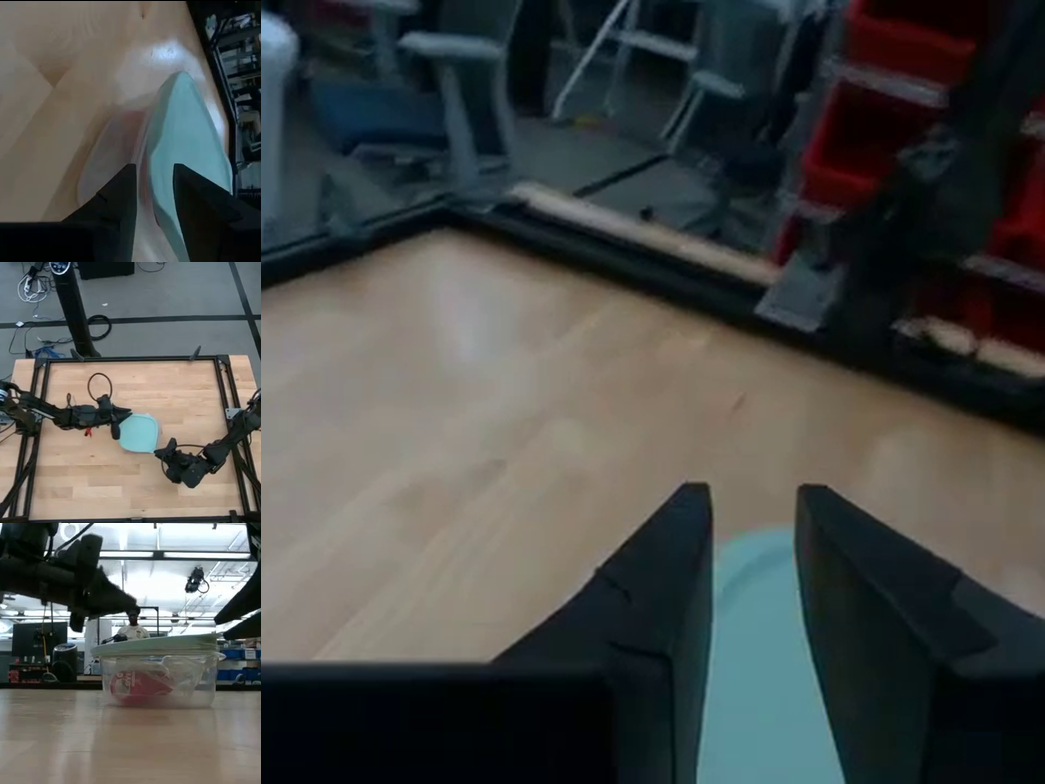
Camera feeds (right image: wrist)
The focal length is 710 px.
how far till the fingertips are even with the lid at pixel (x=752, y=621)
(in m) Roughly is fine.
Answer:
Approximately 0.16 m.
